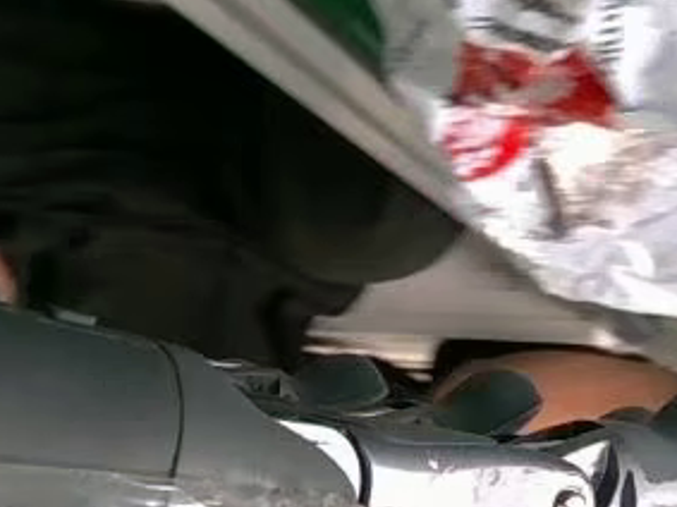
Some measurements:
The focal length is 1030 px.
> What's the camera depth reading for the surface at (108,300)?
994 millimetres
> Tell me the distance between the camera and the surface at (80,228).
979 millimetres
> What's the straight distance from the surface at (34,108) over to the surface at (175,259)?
182 millimetres
